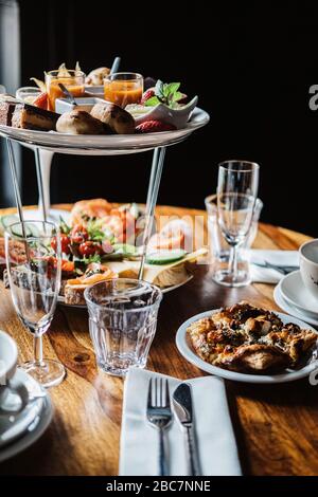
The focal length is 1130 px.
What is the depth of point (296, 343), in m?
1.217
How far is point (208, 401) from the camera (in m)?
1.158
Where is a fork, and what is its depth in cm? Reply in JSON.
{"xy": [159, 417], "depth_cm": 112.1}
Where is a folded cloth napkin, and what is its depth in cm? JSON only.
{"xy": [205, 429], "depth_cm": 111.4}
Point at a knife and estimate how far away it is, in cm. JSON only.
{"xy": [187, 425], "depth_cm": 110.7}
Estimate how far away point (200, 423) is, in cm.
112.5
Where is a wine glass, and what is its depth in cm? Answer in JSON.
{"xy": [35, 289], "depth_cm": 118.8}
